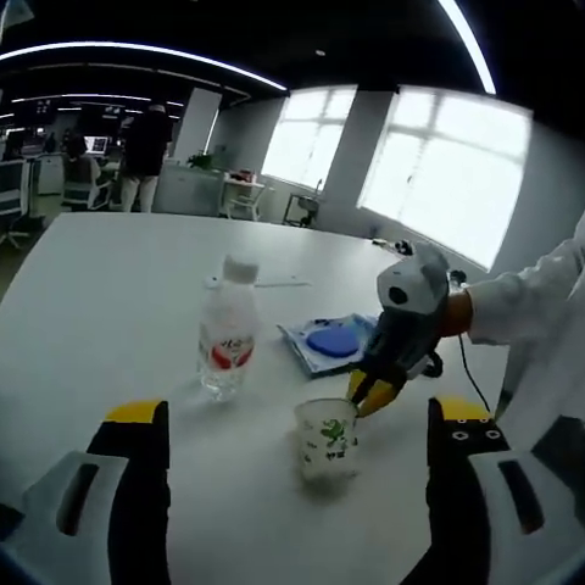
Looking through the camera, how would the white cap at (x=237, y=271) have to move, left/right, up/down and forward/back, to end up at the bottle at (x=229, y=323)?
10 millimeters to the left, 48 millimeters down, 12 millimeters forward
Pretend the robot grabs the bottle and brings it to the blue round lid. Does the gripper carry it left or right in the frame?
right
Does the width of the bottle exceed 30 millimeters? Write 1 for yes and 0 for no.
1
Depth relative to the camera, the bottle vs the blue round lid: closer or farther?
closer
